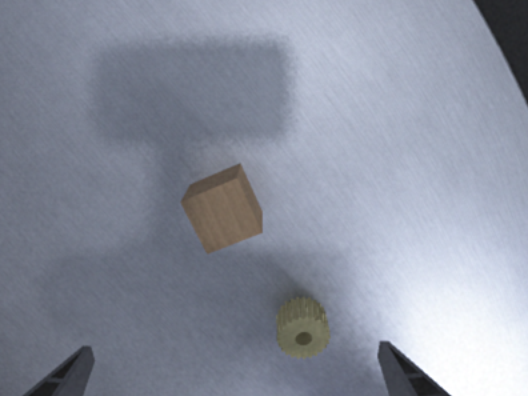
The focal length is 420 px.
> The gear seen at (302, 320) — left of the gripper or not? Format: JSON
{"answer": false}
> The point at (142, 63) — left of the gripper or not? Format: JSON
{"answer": true}
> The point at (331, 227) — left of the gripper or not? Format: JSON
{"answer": false}
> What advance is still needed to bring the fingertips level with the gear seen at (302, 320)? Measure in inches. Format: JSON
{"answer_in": 3.2}
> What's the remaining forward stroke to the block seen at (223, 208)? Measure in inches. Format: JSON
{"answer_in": 2.9}
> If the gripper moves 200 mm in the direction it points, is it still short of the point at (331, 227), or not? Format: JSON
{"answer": false}
